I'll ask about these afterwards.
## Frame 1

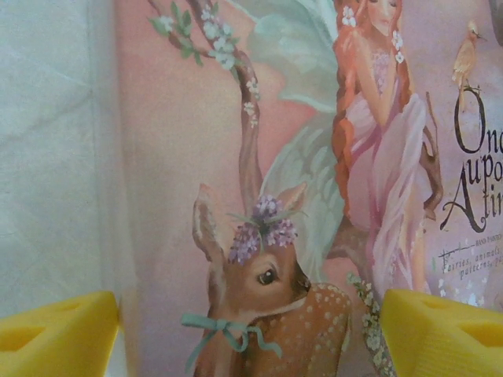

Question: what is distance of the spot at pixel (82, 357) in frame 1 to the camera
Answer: 7.5 centimeters.

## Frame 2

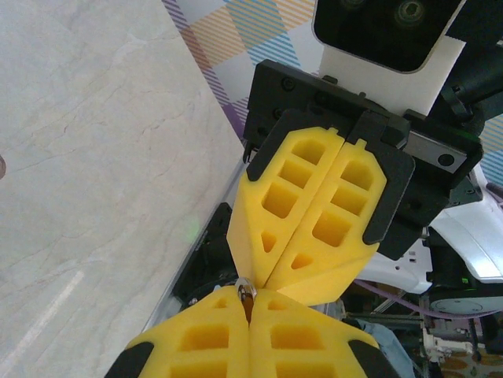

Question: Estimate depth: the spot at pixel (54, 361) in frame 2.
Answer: 31.1 centimeters.

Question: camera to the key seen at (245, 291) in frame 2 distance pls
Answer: 8.7 centimeters.

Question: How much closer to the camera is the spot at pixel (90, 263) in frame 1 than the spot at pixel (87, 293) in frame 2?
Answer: 22.2 centimeters.

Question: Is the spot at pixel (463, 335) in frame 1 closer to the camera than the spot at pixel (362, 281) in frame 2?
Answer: Yes.

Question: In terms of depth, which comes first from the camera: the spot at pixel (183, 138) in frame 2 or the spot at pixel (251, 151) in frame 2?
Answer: The spot at pixel (251, 151) in frame 2.

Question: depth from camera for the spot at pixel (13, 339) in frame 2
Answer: 28.6 centimeters.

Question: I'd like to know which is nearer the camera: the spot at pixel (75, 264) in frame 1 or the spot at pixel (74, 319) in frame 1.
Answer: The spot at pixel (74, 319) in frame 1.

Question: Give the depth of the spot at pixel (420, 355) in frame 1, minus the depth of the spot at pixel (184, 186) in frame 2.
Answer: -43.7 centimeters.

